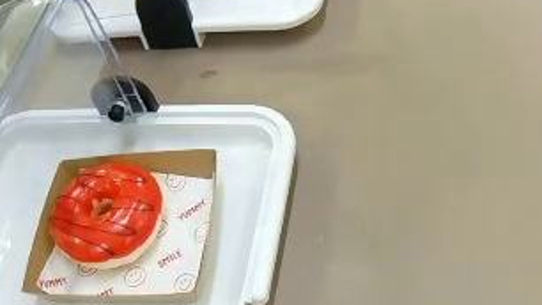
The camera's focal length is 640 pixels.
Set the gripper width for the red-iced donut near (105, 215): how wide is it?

I'd estimate 8.7 cm.

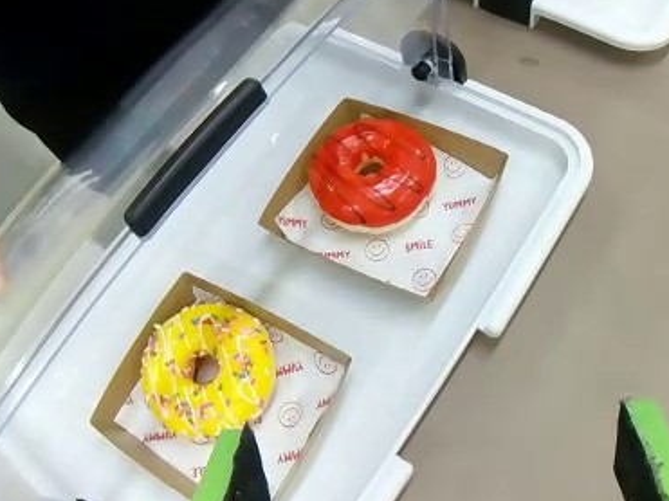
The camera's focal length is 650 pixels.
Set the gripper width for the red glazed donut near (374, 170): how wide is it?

I'd estimate 8.6 cm.

